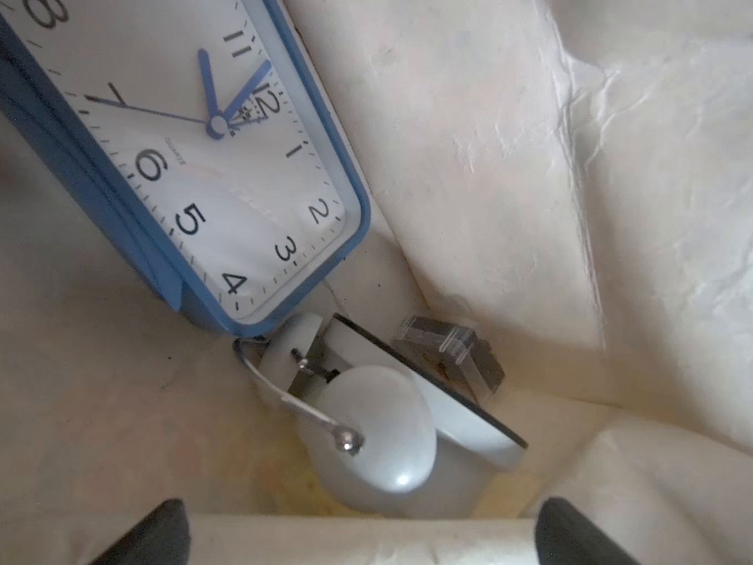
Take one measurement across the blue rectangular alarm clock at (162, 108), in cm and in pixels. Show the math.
Actual size ≈ 11.5 cm
Edge pixels: (66, 189), (284, 7)
Size in the image = √((284 - 66)² + (189 - 7)²) = 284 px
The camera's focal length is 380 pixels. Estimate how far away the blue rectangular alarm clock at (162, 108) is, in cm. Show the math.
Distance from the camera = focal length · actual size / size in the image = 380 · 11.5 / 284 = 15.4 cm
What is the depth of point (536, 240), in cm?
22.0
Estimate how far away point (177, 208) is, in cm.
14.8
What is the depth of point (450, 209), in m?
0.23
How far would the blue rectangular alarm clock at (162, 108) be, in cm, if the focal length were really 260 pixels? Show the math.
Distance from the camera = focal length · actual size / size in the image = 260 · 11.5 / 284 = 10.5 cm
